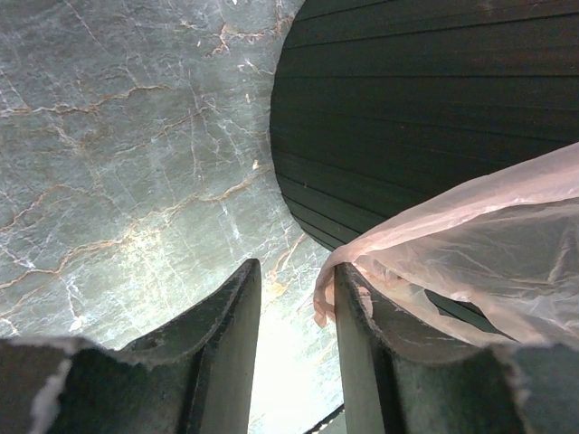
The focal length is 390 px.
Looking through the camera, the spot at <386, 145> is about 0.129 m away.
Looking through the camera, the spot at <102, 314> is about 0.168 m away.
Looking through the camera, the spot at <182, 42> is about 0.158 m away.
